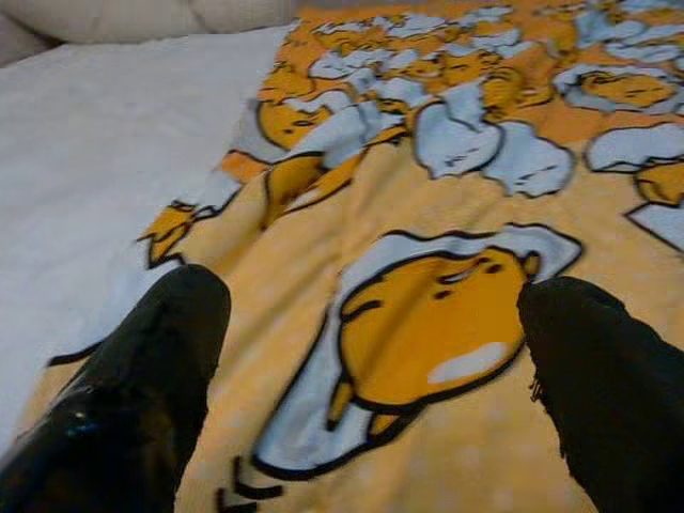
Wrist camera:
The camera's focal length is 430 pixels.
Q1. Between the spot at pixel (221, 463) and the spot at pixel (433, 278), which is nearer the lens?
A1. The spot at pixel (221, 463) is in front.

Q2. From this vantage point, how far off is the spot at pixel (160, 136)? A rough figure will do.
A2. Around 599 mm.

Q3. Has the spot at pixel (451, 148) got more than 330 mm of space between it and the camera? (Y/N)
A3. Y

